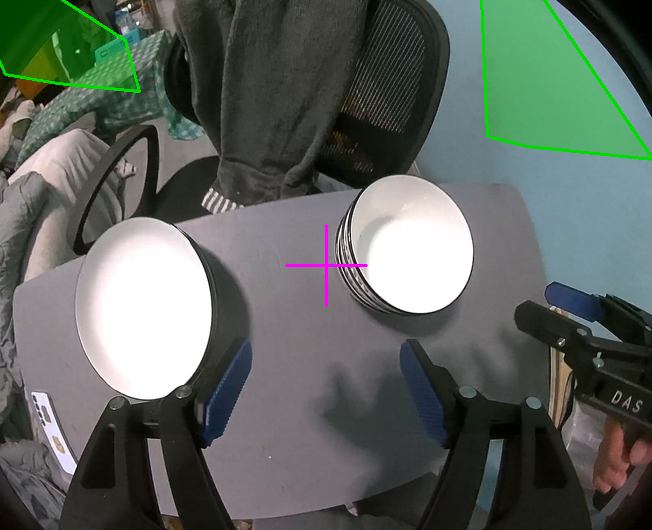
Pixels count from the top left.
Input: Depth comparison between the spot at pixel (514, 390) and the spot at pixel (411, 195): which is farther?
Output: the spot at pixel (514, 390)
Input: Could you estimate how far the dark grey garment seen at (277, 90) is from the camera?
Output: 28.2 cm
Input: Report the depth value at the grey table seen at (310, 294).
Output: 24.7 cm
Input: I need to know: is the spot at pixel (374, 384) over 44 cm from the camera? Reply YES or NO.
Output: NO
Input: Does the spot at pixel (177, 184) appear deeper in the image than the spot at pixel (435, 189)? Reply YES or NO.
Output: YES
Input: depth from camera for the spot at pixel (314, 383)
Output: 23.4 cm
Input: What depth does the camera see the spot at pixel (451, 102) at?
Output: 39.9 cm
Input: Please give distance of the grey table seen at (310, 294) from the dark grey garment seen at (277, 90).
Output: 29.0 cm
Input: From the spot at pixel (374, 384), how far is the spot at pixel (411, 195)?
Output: 19.0 cm
